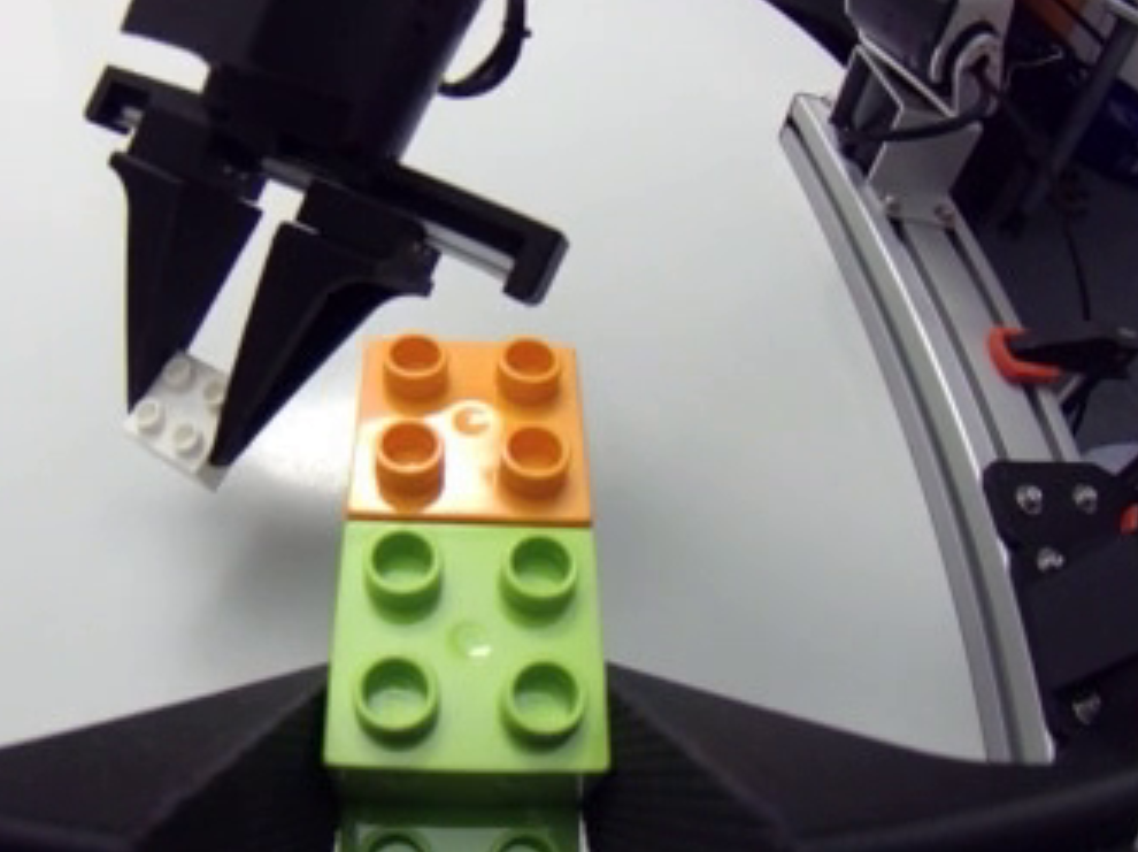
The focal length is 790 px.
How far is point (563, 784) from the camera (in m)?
0.086
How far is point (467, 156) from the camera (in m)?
0.413
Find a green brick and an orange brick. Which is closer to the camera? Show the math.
Green brick: at (467, 698), depth ≈ 8.7 cm
Orange brick: at (467, 408), depth ≈ 11.4 cm
Comparison: 8.7 < 11.4
Closer: green brick
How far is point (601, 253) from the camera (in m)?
0.377
